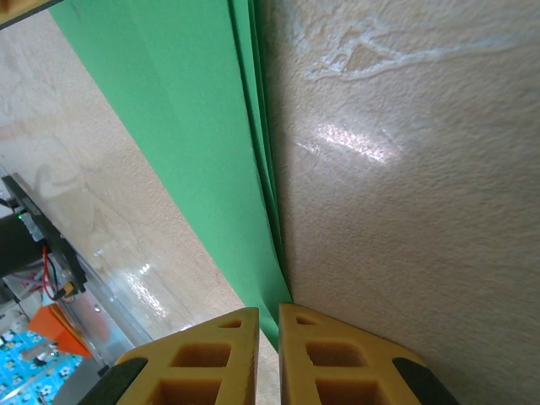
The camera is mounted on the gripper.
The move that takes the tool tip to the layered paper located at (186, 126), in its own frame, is 2.1 centimeters to the left, 5.2 centimeters up and 1.4 centimeters forward.
